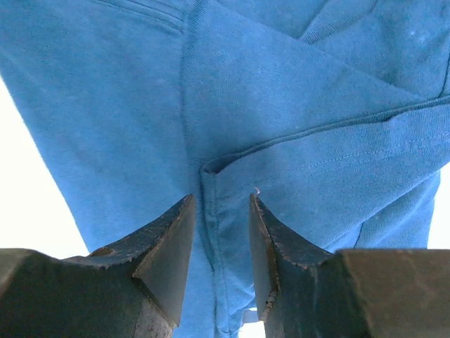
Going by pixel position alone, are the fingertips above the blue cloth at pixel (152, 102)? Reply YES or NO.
NO
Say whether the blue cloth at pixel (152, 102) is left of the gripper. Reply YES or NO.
YES
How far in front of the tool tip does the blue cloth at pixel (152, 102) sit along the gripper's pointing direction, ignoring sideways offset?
3.3 centimetres
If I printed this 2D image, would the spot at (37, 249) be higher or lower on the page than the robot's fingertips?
lower
